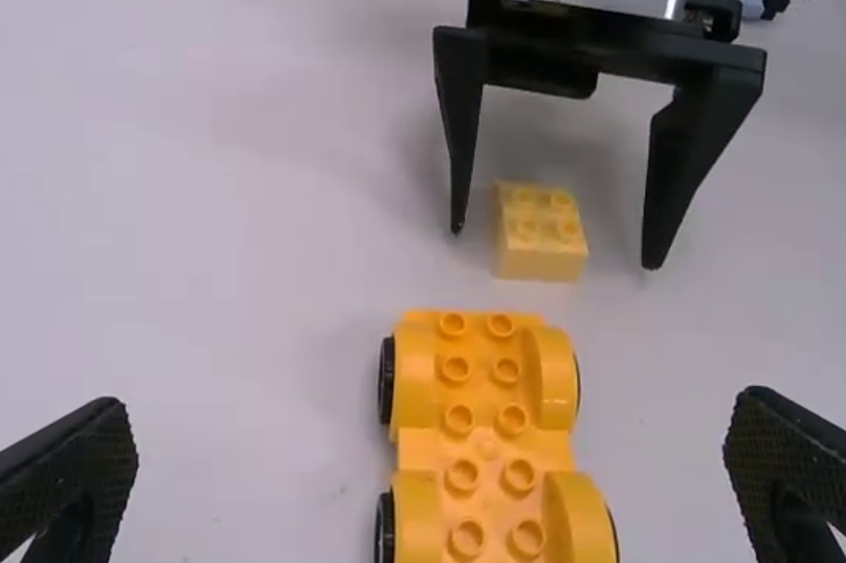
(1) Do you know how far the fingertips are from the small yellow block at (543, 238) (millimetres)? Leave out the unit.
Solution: 153
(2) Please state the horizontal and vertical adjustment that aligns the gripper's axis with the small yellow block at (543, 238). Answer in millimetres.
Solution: right: 44; down: 45
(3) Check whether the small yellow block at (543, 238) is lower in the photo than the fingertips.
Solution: no
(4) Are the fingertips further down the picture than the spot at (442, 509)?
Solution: no
